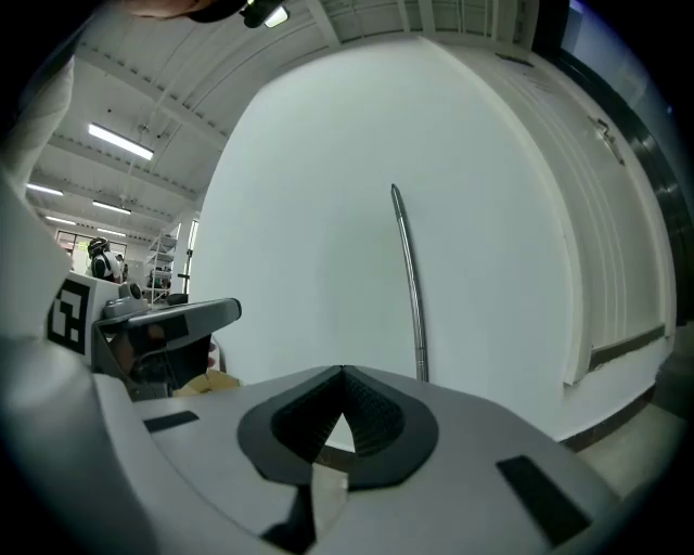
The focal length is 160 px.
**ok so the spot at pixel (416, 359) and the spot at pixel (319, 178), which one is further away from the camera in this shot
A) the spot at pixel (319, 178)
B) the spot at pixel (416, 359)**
A

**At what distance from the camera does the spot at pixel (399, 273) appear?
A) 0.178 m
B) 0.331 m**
B

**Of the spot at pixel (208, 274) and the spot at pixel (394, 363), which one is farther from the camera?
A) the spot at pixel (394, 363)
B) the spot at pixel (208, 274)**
B

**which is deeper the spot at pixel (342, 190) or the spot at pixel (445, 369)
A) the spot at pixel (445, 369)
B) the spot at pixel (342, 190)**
B

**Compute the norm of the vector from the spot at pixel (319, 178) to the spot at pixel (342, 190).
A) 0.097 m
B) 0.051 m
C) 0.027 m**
A

